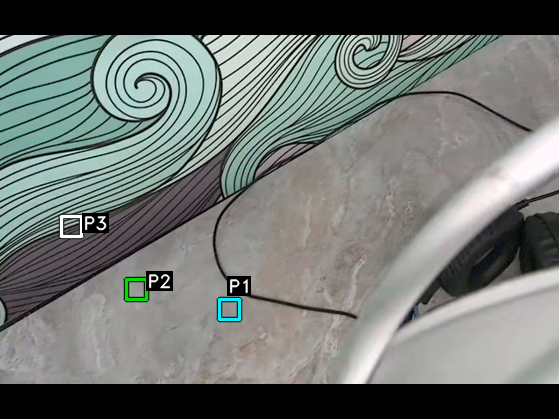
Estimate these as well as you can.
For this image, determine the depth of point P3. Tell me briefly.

Point P3 is at a depth of 640mm.

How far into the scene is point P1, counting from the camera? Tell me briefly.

Seen from the camera, point P1 lies at a depth of 566mm.

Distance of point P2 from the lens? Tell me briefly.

From the lens, point P2 is about 632mm away.

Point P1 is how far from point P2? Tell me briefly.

The Euclidean distance from point P2 to point P1 measures 146mm.

